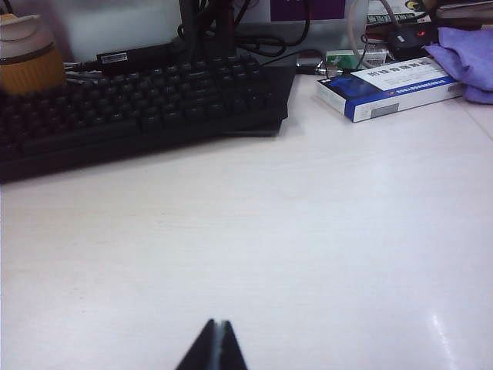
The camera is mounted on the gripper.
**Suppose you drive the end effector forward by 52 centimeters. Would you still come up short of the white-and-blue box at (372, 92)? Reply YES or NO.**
NO.

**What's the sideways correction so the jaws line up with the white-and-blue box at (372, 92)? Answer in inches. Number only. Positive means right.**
6.0

